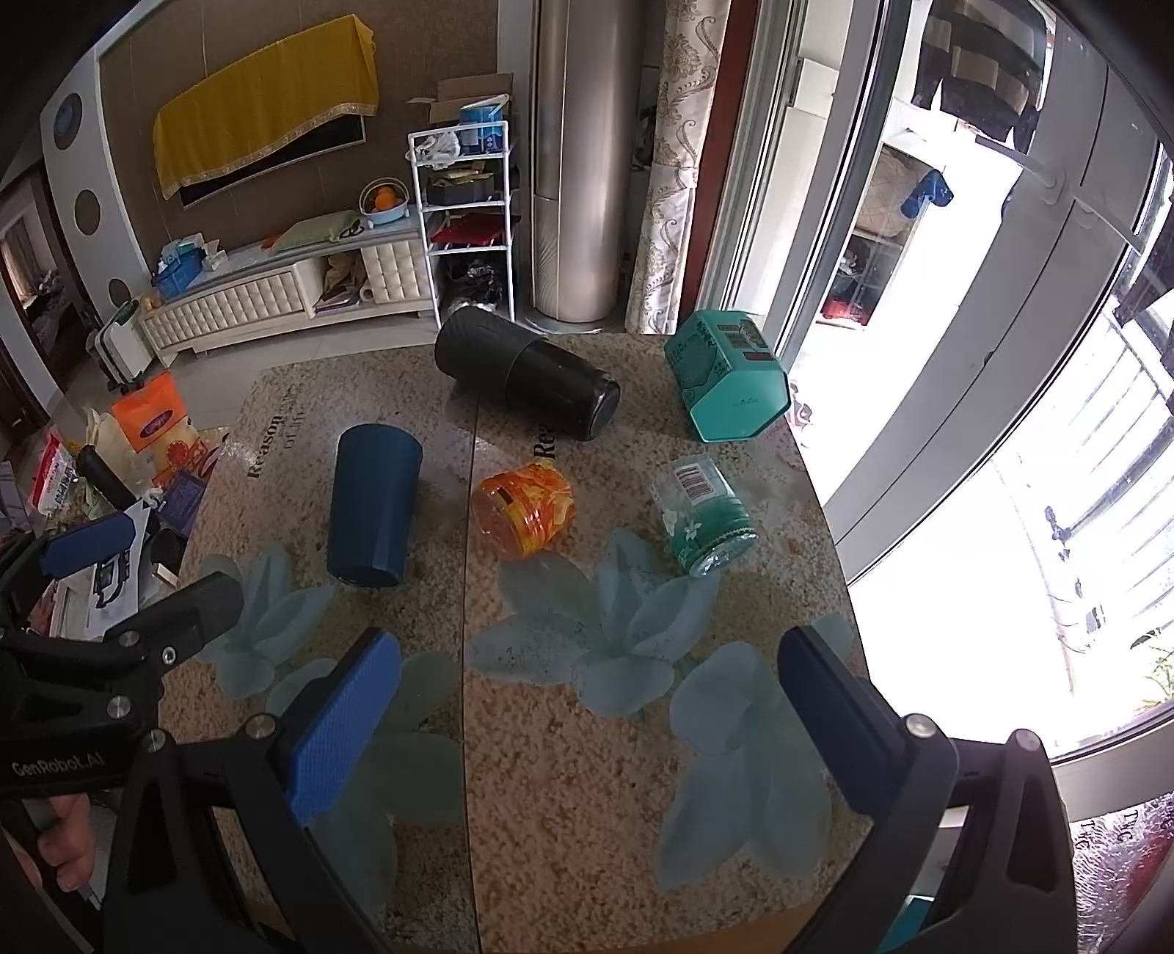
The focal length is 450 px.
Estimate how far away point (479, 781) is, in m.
0.261
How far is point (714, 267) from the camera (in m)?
1.451
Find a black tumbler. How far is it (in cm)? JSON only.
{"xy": [544, 382], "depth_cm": 38.0}
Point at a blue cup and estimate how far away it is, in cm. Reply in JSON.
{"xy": [376, 468], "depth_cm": 31.8}
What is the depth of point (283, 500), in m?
0.371
